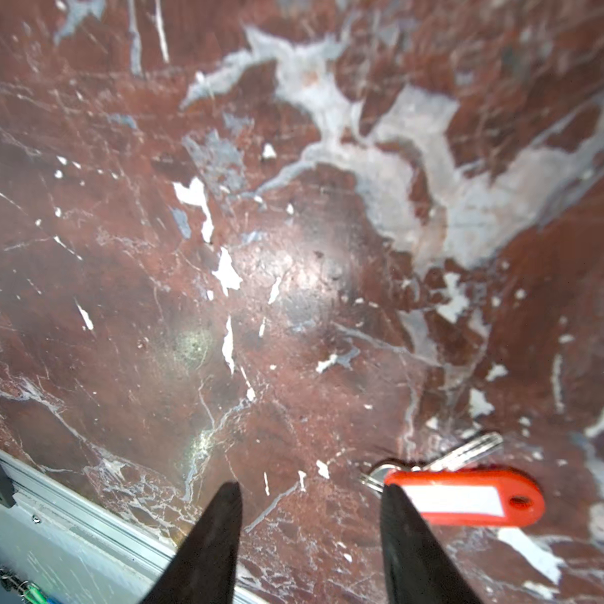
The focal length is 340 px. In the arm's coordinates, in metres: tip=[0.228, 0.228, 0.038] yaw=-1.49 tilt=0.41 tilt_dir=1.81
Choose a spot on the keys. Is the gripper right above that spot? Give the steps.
Keys: at (463, 497)
Going straight down, the gripper lands at: (336, 415)
Error right in the picture ≈ 0.045 m
Error up in the picture ≈ -0.016 m
Picture right, in the arm's axes = (cos(yaw), sin(yaw)) = (cos(-1.49), sin(-1.49)) = (0.081, -0.997)
Picture up, in the arm's axes = (-sin(yaw), cos(yaw)) = (0.997, 0.081)
Move = error right * picture right + error up * picture up = 0.045 * (0.081, -0.997) + (-0.016) * (0.997, 0.081) = (-0.012, -0.046) m
New position = tip + move = (0.228, 0.228) + (-0.012, -0.046) = (0.216, 0.182) m
Distance to move = sqrt((-0.012)^2 + (-0.046)^2) = 0.048 m
Lined up (within 0.02 m)? 0.048 >= 0.02, so no
